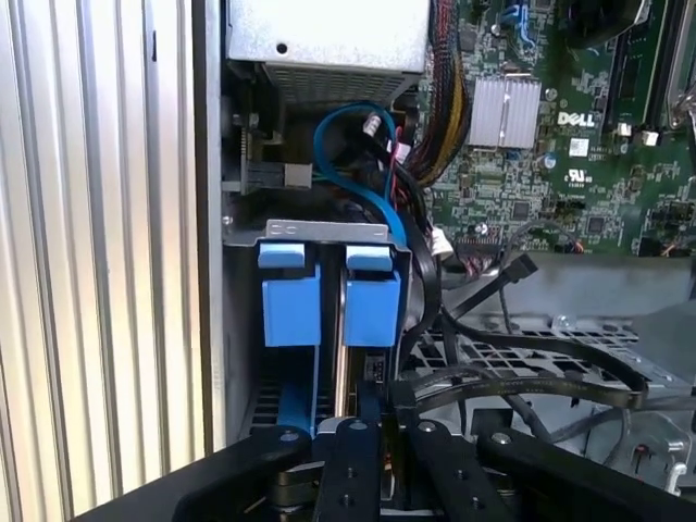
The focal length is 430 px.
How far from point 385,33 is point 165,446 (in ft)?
1.10

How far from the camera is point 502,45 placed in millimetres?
272

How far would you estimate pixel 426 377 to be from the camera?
18.7 cm

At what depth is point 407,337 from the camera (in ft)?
0.72

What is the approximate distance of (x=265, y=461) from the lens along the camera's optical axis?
0.324ft

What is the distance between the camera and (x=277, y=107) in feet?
0.61

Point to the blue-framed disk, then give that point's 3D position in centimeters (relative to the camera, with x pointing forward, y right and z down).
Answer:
(367,299), at (16.2, 0.7, 1.3)

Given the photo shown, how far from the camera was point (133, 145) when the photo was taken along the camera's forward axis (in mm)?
287

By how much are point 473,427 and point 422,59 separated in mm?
201

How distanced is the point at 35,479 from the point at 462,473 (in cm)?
37.9

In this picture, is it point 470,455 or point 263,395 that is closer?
point 470,455

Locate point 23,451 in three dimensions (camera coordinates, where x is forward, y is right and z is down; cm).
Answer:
(32.5, -24.9, 14.2)

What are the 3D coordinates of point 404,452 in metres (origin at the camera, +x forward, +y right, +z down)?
(0.116, 0.015, 0.051)

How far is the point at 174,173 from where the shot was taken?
0.962 feet

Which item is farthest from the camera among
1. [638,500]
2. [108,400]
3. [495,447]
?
[108,400]

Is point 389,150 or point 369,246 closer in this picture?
point 369,246

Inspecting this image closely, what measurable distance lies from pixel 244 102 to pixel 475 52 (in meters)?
0.18

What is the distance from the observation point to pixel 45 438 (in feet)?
1.06
